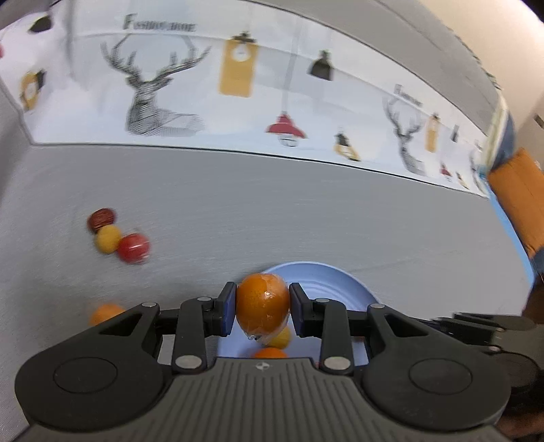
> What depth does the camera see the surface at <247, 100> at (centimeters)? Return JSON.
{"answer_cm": 40.8}
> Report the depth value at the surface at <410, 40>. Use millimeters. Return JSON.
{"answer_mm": 433}
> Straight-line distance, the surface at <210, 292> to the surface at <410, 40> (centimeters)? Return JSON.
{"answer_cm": 71.9}
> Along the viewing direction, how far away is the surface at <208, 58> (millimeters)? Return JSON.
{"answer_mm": 361}
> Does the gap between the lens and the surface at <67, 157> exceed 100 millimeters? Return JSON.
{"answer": true}
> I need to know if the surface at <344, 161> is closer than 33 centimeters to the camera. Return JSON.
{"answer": false}
